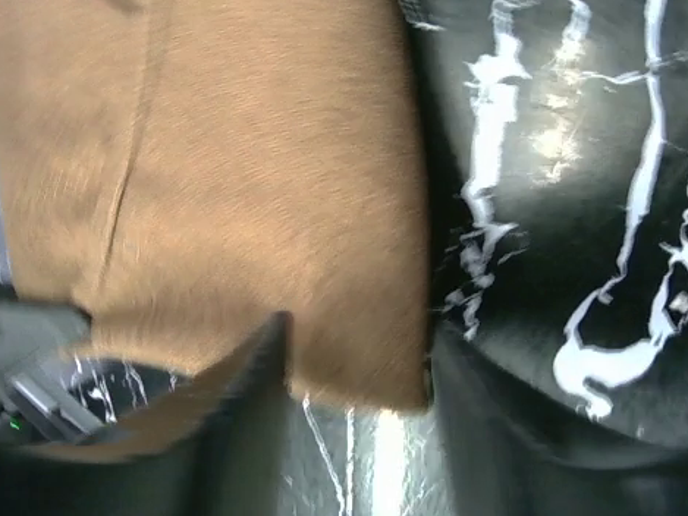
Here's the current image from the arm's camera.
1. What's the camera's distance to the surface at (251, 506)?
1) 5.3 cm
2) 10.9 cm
2
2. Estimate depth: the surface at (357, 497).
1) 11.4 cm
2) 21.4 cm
2
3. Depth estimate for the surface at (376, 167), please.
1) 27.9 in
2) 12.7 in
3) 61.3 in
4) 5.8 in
4
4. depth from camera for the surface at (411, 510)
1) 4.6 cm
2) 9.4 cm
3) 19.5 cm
3
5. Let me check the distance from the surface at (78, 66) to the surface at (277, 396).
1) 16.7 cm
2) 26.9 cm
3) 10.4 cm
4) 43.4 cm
1
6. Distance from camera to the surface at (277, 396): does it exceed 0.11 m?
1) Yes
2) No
1
